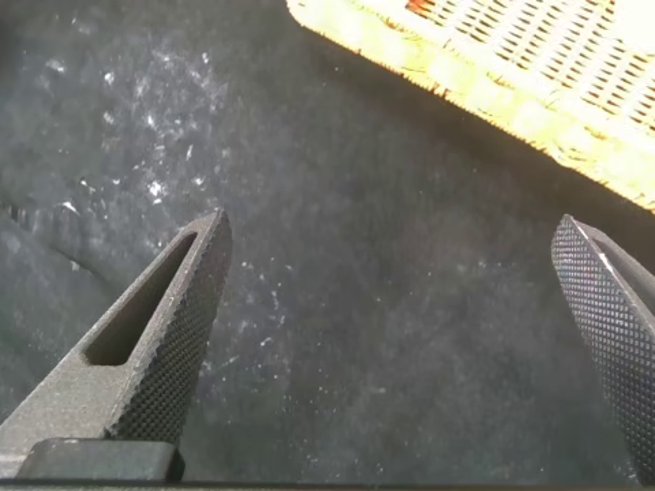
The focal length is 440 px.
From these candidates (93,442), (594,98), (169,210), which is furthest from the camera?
(169,210)

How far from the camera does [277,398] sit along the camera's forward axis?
283 millimetres

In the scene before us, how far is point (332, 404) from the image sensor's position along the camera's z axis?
27.5 cm

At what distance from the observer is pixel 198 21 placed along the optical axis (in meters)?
0.320

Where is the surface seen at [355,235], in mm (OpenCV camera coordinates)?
(18, -6, 281)

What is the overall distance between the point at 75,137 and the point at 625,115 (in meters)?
0.366

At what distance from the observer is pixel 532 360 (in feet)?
0.821

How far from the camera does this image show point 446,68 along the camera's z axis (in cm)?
23.9

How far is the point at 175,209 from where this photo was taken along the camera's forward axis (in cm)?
31.1

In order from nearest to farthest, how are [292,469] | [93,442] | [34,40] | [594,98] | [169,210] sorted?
[93,442]
[594,98]
[292,469]
[169,210]
[34,40]

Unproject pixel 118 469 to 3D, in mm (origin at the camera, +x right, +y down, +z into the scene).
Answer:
(-30, 32, 65)

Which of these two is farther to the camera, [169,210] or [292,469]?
[169,210]

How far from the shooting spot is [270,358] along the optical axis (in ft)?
0.942

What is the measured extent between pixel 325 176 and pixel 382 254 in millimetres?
63

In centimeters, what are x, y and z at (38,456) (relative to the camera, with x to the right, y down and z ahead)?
(-4.2, 3.1, 6.7)

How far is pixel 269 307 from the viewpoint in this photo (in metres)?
0.290

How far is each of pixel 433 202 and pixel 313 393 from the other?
0.141 meters

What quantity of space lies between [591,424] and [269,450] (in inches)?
7.61

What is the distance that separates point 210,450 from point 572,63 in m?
0.329

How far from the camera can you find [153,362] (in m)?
0.084

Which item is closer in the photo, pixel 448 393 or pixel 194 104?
pixel 448 393

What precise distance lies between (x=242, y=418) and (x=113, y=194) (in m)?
0.179
